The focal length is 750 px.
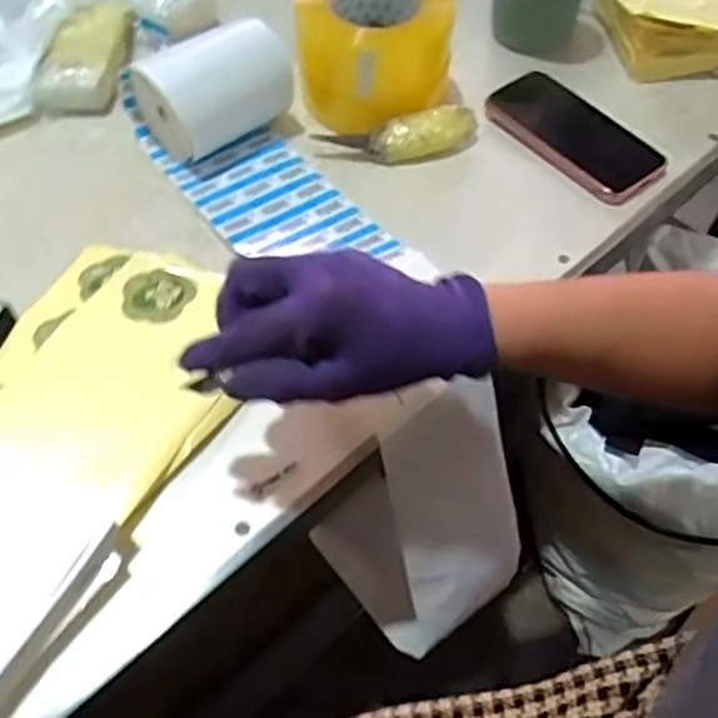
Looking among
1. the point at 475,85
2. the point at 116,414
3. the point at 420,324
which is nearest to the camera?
the point at 420,324

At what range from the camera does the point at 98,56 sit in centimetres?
70.7

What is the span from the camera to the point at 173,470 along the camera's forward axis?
0.478m

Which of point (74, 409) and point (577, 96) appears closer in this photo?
point (74, 409)

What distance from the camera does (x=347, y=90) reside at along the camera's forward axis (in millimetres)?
627

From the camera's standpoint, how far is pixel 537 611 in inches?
34.89

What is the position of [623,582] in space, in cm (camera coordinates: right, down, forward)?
(28.8, 24.3, 81.1)

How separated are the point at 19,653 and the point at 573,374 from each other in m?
0.359

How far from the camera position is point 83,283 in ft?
1.820

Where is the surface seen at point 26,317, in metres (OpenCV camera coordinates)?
(-0.237, -0.030, 0.532)

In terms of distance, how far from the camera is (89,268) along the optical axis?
564 millimetres

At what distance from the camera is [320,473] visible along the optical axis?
49.1cm

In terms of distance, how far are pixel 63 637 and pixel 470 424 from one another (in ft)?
0.963

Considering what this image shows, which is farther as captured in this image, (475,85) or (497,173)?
(475,85)

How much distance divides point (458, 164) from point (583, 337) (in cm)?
27.2

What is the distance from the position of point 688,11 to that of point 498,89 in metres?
0.207

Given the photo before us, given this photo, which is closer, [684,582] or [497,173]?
[497,173]

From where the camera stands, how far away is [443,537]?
0.545 m

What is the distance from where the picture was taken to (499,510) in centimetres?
57.0

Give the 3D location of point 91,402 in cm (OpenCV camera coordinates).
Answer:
(-18.0, 2.9, 50.2)

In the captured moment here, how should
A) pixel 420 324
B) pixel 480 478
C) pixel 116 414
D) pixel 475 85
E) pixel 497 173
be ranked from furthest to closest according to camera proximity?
1. pixel 475 85
2. pixel 497 173
3. pixel 480 478
4. pixel 116 414
5. pixel 420 324

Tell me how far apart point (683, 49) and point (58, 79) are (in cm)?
57.4

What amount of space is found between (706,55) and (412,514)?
0.531m
